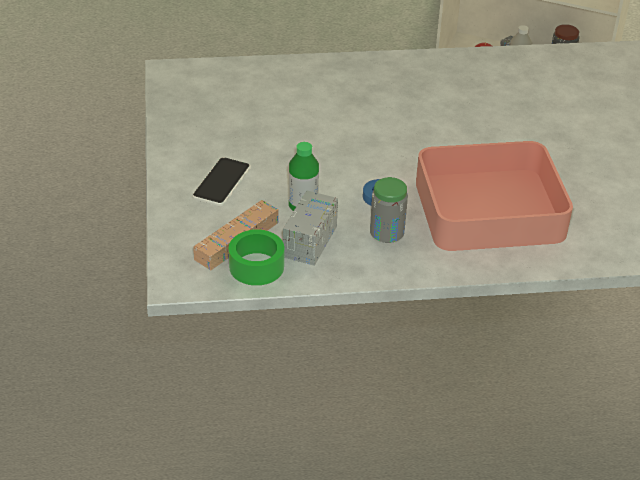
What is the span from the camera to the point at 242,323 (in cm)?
327.5

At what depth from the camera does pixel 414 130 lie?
257.6cm

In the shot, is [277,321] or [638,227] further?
[277,321]

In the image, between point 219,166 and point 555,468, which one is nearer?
point 219,166

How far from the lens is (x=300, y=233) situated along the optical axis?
2.200 m

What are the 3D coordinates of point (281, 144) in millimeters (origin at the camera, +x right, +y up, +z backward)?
(-81, 201, -2526)

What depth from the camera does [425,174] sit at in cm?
234.2

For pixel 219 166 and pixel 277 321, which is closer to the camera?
pixel 219 166

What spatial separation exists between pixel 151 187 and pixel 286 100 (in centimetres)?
41.4

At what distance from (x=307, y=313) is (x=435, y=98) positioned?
2.864 ft

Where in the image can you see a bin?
(491, 195)

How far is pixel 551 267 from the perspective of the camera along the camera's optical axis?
2.253 metres

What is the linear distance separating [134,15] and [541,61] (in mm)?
2127

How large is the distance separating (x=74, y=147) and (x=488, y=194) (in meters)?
1.850

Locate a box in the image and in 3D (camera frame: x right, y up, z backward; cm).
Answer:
(222, 237), at (-18.2, 0.5, -224.0)

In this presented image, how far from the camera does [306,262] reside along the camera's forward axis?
224.0 cm

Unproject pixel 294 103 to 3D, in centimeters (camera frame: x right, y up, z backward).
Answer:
(-5.6, 30.1, -264.2)

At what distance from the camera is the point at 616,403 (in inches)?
121.62

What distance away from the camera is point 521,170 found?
8.116 feet
